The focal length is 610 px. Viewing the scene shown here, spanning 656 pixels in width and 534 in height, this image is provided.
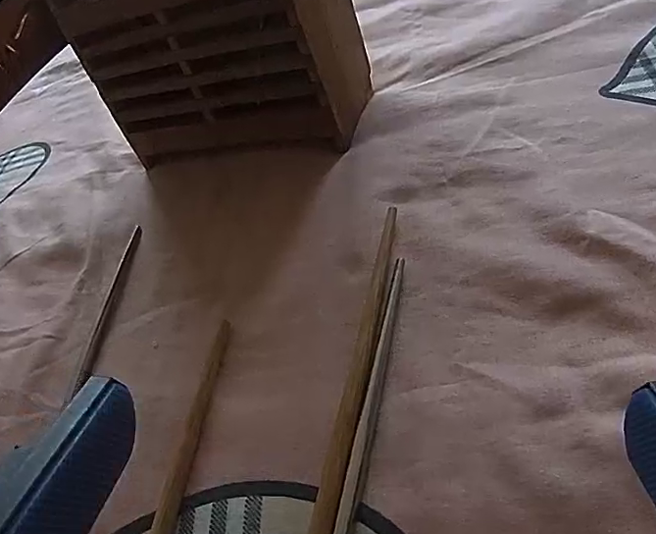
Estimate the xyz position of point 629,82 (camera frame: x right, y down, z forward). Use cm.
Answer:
(15.1, -9.0, 26.6)

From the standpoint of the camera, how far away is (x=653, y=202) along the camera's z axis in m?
0.211

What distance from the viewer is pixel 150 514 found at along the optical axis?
0.195 m

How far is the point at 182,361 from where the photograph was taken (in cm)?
24.1

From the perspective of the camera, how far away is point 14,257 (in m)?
0.342

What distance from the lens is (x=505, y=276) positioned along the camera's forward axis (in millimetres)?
214

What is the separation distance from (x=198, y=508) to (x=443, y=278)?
12.3 cm

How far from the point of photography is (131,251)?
0.999 ft

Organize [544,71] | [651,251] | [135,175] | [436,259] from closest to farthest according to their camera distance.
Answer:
[651,251] < [436,259] < [544,71] < [135,175]

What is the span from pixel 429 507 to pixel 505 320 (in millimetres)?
71

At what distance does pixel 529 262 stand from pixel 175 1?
20.4 cm

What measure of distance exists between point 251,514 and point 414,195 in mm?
150

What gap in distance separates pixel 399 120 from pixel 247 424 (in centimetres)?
17.7

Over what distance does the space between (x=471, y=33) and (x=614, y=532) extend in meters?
0.302

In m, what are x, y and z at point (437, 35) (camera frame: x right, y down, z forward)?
(0.069, -0.146, 0.358)

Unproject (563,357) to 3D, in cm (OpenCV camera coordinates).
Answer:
(7.5, 3.1, 18.3)

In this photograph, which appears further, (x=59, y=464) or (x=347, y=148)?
(x=347, y=148)

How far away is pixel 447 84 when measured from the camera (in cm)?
31.5

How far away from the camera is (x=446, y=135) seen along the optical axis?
0.931ft

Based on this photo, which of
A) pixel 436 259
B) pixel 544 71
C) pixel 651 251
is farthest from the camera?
pixel 544 71

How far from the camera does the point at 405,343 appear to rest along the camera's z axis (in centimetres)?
21.1

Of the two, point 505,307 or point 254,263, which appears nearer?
point 505,307

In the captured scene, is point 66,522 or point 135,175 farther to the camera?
point 135,175
